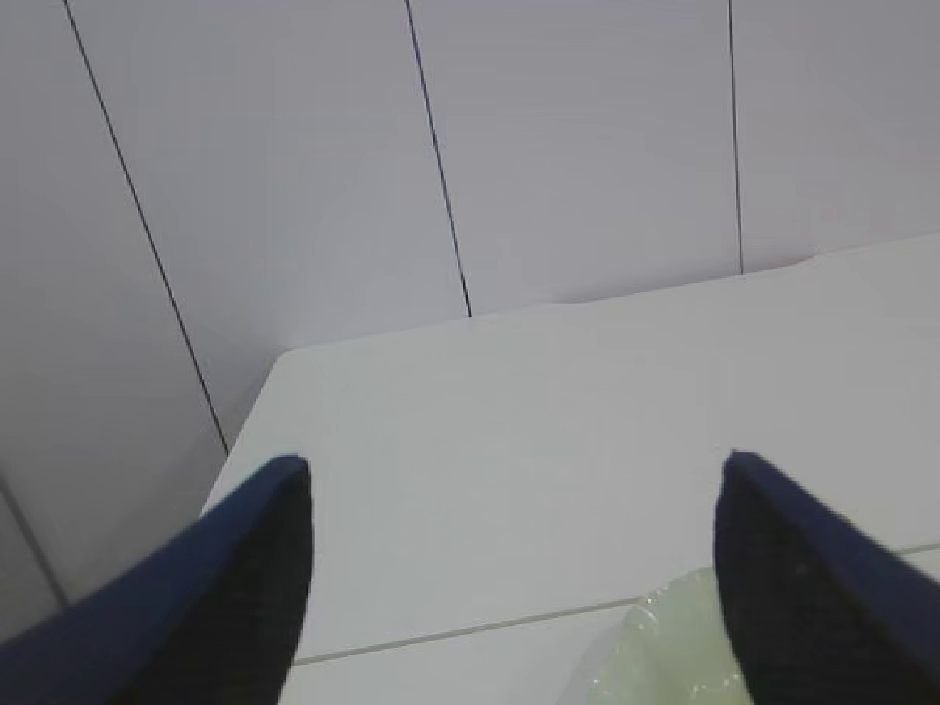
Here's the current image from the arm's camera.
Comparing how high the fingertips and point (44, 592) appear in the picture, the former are higher.
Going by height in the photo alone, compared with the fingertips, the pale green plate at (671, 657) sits lower.
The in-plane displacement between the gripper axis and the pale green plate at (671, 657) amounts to 4.0 inches to the right and 11.6 inches down.
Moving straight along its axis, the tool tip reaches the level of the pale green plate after 10.2 inches.
